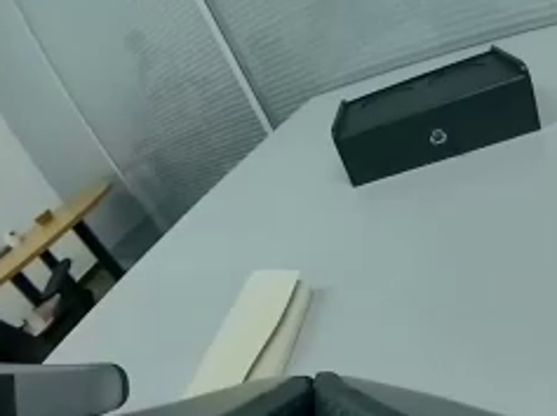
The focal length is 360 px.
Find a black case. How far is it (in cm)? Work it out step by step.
Pixel: (435, 116)
Edges: (339, 152), (531, 83)
Size in pixels = √((531 − 339)² + (152 − 83)²) = 204 px
Physical size ≈ 24.4 cm
Depth = focal length × physical size / size in pixels = 360 × 24.4 / 204 = 43.1 cm
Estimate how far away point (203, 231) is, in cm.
57.6
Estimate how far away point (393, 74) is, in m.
0.931
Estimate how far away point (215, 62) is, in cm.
119.5
